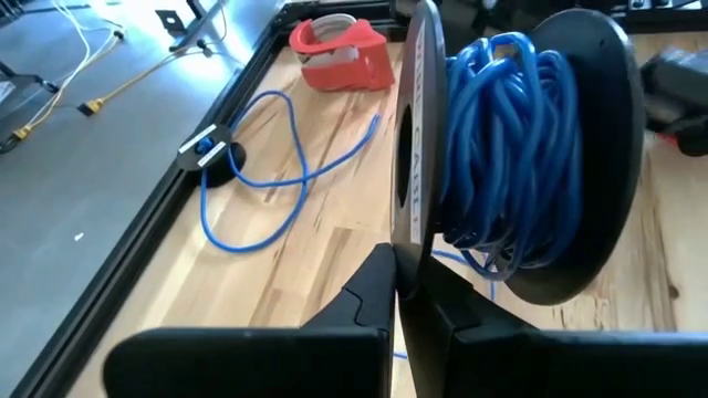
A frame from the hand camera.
<question>Please report the distance between the lens and the black spool at (599, 155). [centimetres] Round it.</question>
<answer>8</answer>
<question>How far off is the surface at (492, 118) from whoever took this picture? [centimetres] Round it.</question>
<answer>9</answer>
<question>Is it the case that the surface at (638, 51) is closer to the camera than the surface at (257, 33)?</question>
<answer>yes</answer>
<question>In this photo, does the surface at (416, 249) lie less than 5.6 cm from the point the shot was taken from?</question>
<answer>no</answer>
<question>between the surface at (141, 380) and the surface at (91, 118) which is further from camera</question>
<answer>surface at (91, 118)</answer>
<question>Could you estimate how far the surface at (298, 163) is from the camera? [centimetres] Round it.</question>
<answer>40</answer>
<question>Using depth, how far is the black spool at (599, 155) from the surface at (257, 33)? [centimetres] Round it.</question>
<answer>283</answer>
